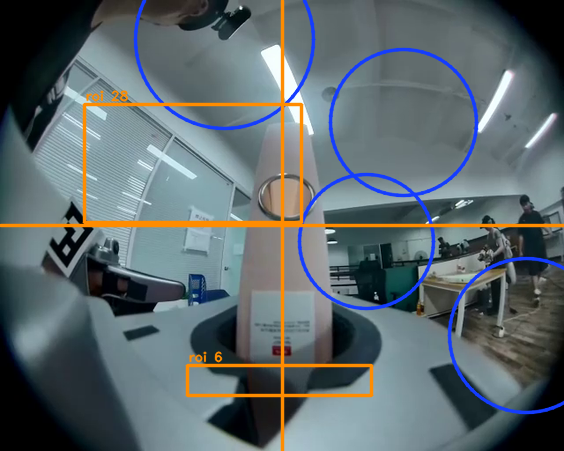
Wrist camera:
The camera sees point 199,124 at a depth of five feet.
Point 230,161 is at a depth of seven feet.
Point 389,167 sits seven feet from the camera.
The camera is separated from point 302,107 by four feet.
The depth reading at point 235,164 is seven feet.
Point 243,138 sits seven feet from the camera.
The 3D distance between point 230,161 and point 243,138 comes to two feet.
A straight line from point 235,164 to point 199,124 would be three feet long.
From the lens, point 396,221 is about nineteen feet away.
